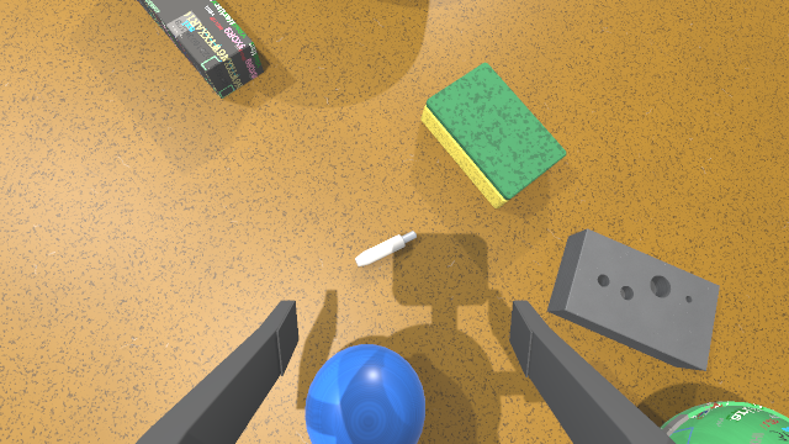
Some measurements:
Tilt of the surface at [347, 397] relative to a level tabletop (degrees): 26
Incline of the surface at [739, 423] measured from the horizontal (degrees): 47
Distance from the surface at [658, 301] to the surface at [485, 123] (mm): 169
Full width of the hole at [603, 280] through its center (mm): 9
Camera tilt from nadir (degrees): 16
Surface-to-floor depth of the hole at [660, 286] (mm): 13
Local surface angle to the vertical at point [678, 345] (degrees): 90
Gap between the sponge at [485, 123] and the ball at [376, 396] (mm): 127
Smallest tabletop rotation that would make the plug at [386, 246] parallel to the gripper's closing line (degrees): 28
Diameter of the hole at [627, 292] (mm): 10
